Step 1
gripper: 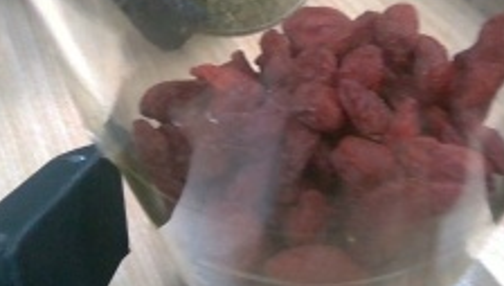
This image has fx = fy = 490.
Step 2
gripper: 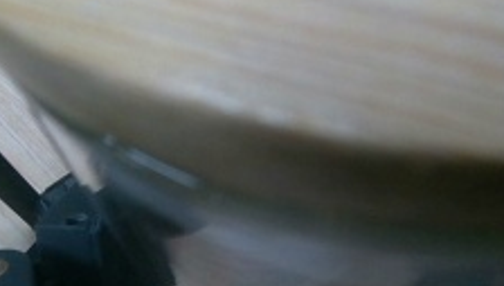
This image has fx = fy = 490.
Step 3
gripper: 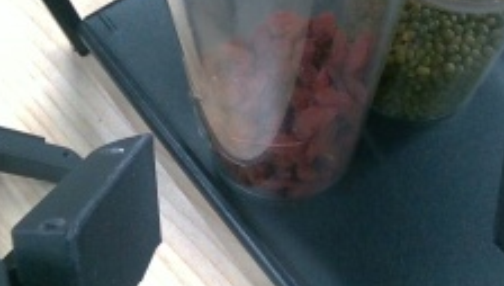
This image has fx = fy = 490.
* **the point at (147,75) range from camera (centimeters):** 22.8
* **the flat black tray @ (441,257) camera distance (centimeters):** 18.7
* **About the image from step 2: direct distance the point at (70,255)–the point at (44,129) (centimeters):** 17.5
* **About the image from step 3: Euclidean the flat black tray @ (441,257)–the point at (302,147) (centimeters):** 7.7
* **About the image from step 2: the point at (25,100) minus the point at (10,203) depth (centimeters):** 6.5
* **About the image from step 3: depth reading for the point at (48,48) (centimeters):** 25.8
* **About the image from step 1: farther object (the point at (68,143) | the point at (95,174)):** point at (68,143)
